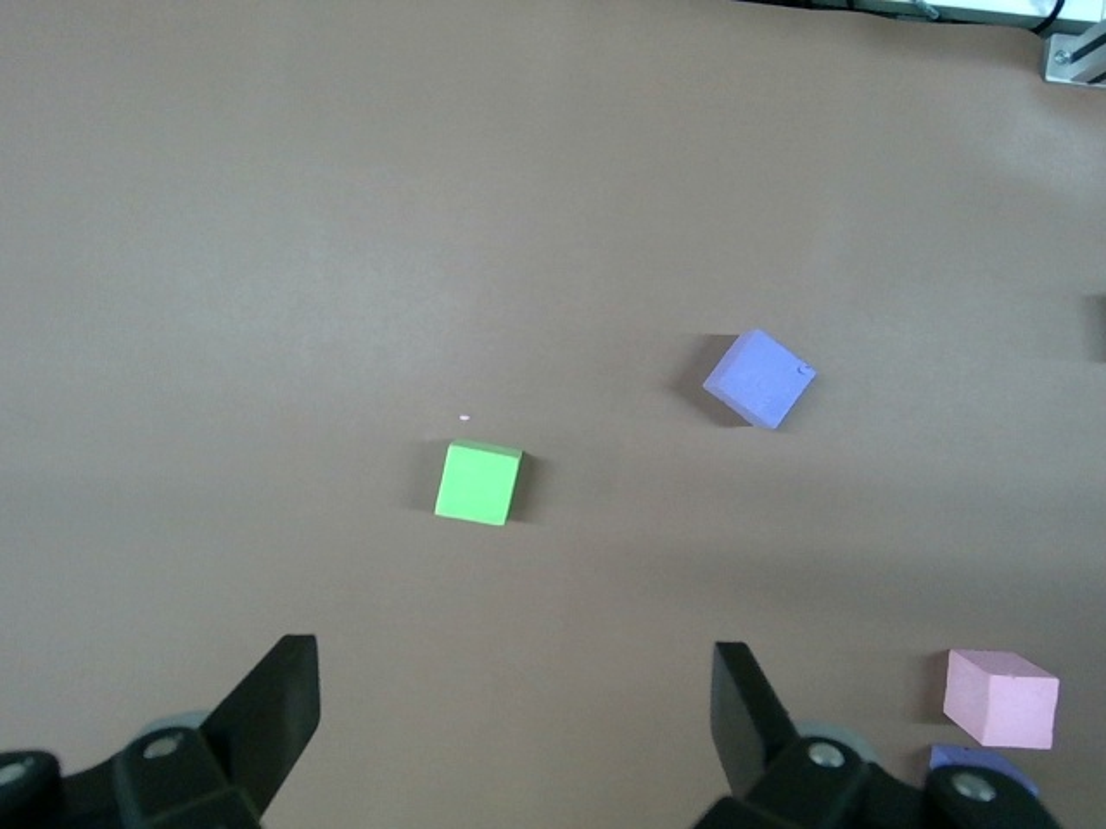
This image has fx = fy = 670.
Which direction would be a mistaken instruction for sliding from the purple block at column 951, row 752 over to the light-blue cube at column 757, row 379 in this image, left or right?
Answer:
right
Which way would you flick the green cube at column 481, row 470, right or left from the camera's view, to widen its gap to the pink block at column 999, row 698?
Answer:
left
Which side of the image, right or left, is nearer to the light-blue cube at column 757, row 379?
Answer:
right
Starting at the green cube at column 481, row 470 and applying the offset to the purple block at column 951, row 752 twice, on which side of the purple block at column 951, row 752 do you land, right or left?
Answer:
right
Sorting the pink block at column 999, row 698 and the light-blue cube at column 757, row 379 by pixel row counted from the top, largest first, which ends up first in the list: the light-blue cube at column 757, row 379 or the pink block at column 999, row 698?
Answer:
the pink block
